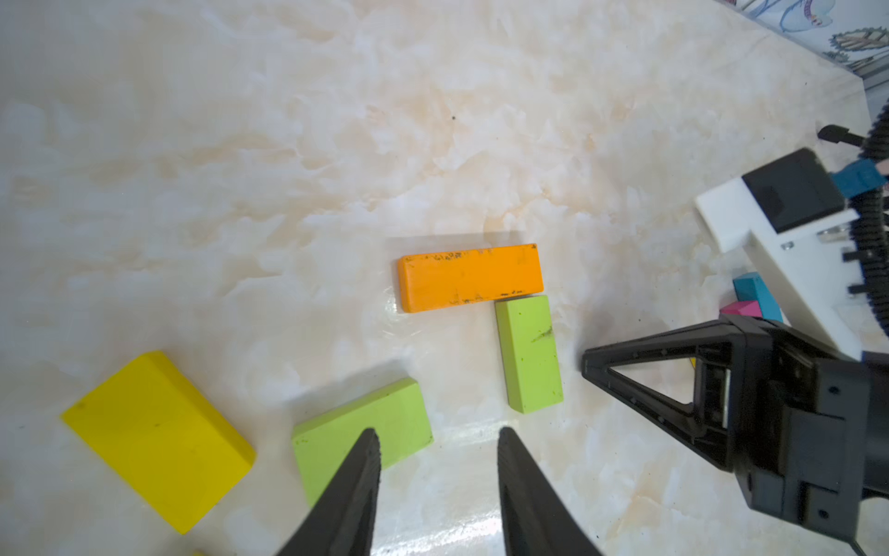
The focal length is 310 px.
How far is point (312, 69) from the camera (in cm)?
17.1
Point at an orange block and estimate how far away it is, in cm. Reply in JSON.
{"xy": [468, 276], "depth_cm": 17.3}
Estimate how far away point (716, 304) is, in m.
0.27
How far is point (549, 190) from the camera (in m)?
0.22
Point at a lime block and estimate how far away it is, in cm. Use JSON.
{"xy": [530, 355], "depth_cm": 18.0}
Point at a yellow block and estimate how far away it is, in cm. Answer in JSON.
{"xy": [159, 440], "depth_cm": 11.9}
